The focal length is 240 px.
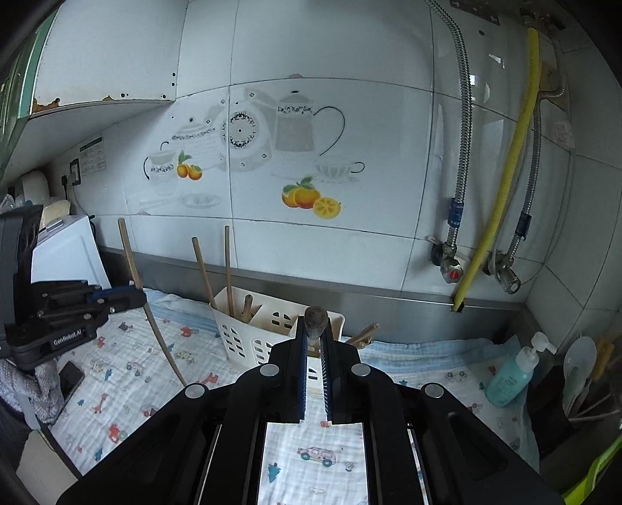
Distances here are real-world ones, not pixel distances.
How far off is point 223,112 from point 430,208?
0.385 m

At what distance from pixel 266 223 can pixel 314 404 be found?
0.322m

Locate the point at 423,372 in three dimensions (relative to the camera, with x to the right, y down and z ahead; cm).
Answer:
(21.4, 20.6, 38.5)

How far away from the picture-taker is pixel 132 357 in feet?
1.207

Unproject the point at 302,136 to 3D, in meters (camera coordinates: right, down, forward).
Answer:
(-0.012, -0.198, 0.336)

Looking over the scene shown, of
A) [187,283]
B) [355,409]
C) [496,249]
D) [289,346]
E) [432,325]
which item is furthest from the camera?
[187,283]

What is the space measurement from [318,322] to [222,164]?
14.50 inches

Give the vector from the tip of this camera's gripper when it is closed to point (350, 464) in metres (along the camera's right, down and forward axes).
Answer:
(0.055, 0.246, 0.116)

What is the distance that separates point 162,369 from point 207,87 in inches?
20.75

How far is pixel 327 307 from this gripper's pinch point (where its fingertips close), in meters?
0.324

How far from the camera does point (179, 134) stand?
360 millimetres

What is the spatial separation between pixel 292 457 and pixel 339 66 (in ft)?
1.890

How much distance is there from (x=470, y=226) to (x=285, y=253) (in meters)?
0.341

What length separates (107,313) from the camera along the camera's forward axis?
0.145 m

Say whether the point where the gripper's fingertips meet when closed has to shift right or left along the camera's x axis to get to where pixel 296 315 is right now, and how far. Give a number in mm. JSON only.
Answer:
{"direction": "left", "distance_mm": 23}

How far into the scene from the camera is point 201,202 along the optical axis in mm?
424

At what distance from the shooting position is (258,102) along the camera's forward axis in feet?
1.037

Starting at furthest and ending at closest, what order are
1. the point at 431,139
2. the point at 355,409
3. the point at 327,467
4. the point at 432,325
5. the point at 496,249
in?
1. the point at 432,325
2. the point at 496,249
3. the point at 431,139
4. the point at 327,467
5. the point at 355,409

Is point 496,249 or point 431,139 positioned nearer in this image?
point 431,139

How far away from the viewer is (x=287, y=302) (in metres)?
0.352

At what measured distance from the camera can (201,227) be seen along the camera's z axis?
1.480 ft

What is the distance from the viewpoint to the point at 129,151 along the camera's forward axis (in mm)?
390

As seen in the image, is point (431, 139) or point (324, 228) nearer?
point (431, 139)

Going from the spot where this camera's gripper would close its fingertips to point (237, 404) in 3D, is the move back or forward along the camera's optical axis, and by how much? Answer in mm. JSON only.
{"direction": "back", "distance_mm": 72}

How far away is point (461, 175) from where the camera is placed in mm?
277

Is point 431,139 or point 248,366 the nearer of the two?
point 431,139

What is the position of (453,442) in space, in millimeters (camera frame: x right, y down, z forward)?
(36, 44, 39)
